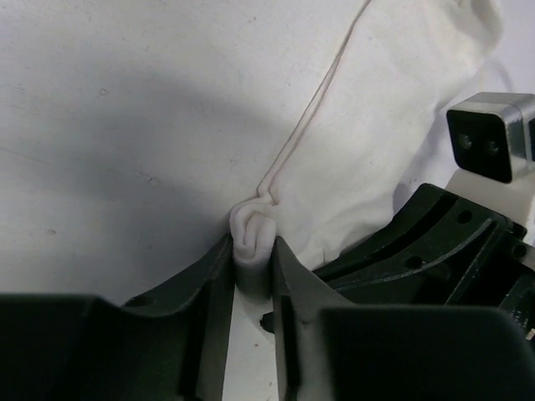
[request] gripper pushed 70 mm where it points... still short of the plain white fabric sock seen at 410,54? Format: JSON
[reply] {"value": true}
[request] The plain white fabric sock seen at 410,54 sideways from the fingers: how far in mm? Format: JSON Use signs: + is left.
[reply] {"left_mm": -86}
